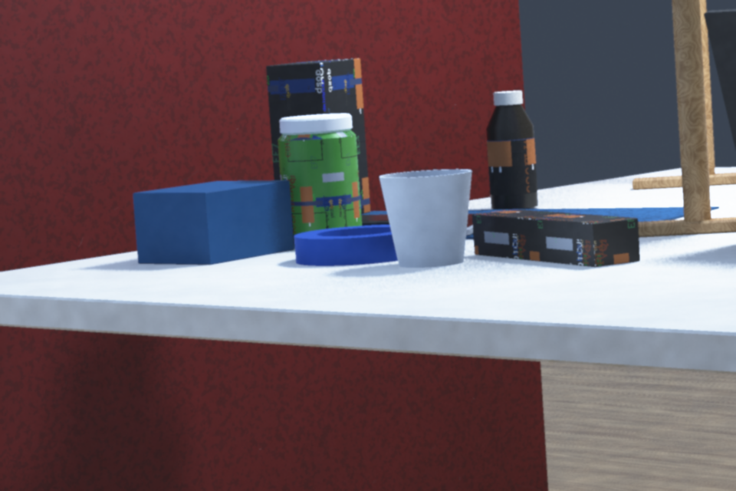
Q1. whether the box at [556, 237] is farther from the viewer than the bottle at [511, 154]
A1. no

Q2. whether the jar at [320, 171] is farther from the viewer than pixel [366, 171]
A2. no

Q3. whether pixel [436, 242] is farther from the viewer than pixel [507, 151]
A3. no

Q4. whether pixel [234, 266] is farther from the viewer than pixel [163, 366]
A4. no

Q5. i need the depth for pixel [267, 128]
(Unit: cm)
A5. 295 cm

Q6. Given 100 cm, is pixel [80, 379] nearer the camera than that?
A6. no

